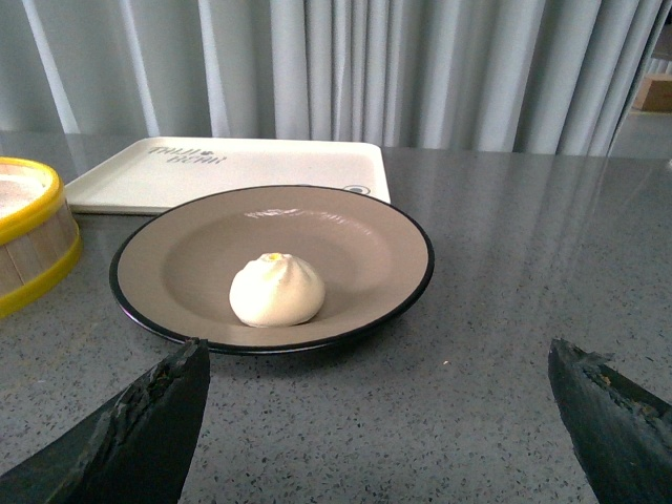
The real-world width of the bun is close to 57 millimeters.
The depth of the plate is 356 millimeters.
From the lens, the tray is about 608 millimeters away.
